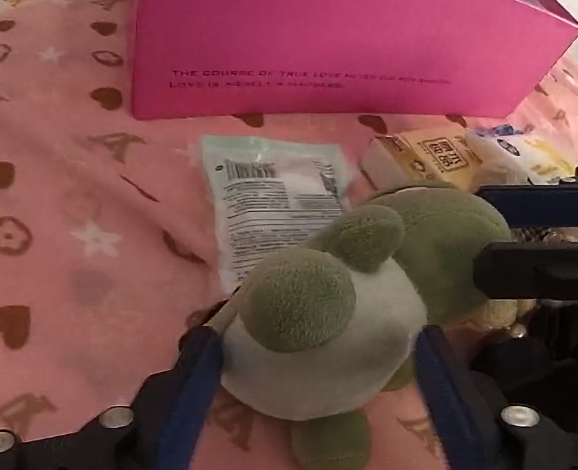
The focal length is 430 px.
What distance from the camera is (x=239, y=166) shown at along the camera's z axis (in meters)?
0.18

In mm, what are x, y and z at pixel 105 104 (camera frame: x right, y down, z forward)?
(-96, -66, 199)

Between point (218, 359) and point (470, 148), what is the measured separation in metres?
0.16

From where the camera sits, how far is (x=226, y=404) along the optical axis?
0.14 m

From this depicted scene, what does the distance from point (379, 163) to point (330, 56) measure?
0.185 feet

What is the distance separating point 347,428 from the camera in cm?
12.6

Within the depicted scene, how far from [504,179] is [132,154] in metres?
0.18

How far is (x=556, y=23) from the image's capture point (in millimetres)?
199

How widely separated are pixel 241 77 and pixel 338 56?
4.7 centimetres

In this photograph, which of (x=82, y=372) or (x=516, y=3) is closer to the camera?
(x=82, y=372)

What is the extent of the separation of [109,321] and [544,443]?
5.54 inches

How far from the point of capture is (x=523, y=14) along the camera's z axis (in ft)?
0.62

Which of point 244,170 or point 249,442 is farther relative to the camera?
point 244,170

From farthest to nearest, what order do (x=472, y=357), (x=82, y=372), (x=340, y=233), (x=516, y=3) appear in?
1. (x=516, y=3)
2. (x=472, y=357)
3. (x=82, y=372)
4. (x=340, y=233)

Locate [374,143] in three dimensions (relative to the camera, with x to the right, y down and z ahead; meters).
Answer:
(0.039, -0.042, 0.188)

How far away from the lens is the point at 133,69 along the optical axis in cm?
16.4

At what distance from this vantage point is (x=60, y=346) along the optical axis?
134 mm

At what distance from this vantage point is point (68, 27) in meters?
0.23

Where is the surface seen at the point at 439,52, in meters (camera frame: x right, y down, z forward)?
(0.080, -0.098, 0.203)

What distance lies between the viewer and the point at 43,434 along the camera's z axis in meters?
0.12

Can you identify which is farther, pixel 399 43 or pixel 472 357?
pixel 399 43

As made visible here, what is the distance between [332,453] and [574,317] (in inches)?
4.56

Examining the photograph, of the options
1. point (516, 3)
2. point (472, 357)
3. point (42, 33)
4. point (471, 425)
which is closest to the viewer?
point (471, 425)
